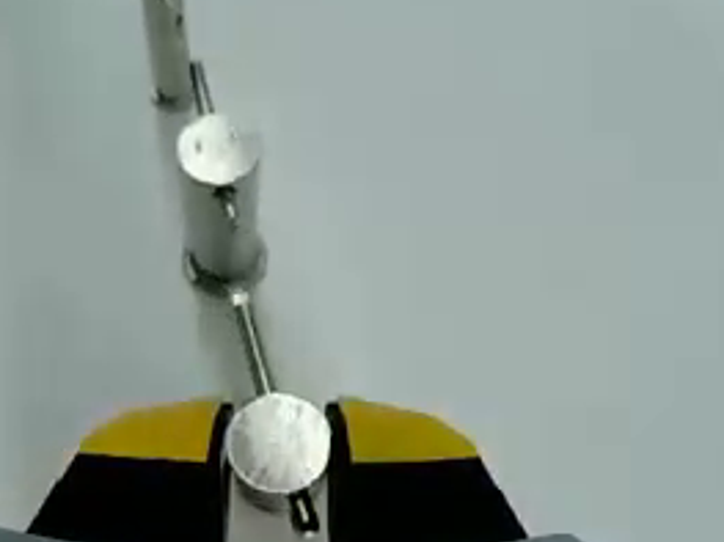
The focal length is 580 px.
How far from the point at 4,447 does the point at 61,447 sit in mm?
19

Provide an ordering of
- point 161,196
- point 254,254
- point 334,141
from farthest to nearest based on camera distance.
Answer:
point 334,141, point 161,196, point 254,254

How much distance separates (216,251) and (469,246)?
0.292 ft

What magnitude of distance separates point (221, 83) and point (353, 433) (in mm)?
154

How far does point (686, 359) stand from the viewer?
0.646 feet

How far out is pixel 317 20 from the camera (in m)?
0.232

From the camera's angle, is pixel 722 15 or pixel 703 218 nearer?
pixel 703 218

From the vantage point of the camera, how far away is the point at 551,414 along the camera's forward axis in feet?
0.596

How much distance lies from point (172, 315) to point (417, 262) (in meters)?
0.081

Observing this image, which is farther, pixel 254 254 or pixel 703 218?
pixel 703 218

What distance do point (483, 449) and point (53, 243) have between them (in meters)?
0.152

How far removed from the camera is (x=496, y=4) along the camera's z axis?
25.6cm

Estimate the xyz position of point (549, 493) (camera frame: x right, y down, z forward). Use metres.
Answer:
(0.061, 0.073, 0.171)

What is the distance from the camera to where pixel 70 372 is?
16.0 cm

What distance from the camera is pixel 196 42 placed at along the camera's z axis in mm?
217

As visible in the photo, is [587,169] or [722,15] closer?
[587,169]

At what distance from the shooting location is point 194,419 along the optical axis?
0.105m

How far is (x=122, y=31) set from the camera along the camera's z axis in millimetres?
214

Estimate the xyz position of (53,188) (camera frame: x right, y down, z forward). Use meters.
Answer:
(-0.106, -0.026, 0.181)

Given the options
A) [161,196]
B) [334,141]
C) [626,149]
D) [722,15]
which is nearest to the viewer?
[161,196]

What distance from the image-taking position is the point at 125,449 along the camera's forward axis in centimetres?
9.1

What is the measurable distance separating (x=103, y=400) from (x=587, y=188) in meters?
0.189

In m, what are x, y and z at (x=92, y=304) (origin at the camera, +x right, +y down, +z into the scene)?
(-0.083, 0.013, 0.169)
